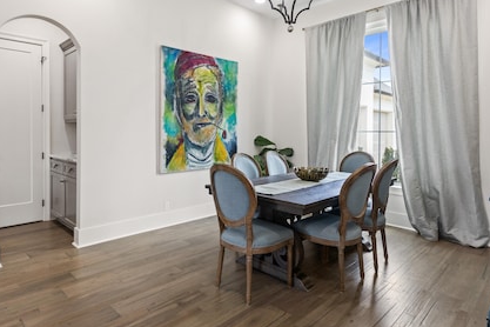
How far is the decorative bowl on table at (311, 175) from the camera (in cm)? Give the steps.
Edges: (294, 172), (328, 173)
Real size: about 33.4 cm
Size in the image = sqrt((328 - 294)^2 + (173 - 172)^2) = 34 px
Focal length: about 320 px
Depth = focal length * real size / size in the image = 320 * 33.4 / 34 = 314.4 cm
